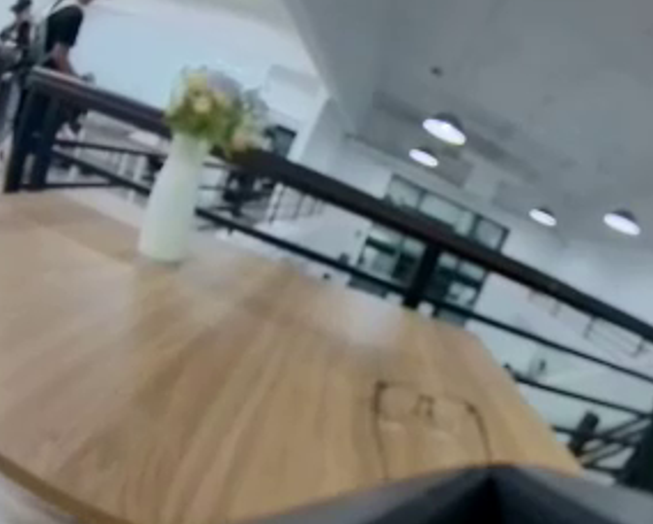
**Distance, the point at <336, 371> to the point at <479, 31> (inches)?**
161.8

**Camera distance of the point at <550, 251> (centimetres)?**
626.1

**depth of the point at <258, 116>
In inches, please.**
28.5

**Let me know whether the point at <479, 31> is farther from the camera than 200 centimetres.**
yes

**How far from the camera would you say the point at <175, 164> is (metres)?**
0.692

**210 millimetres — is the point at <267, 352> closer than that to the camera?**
no

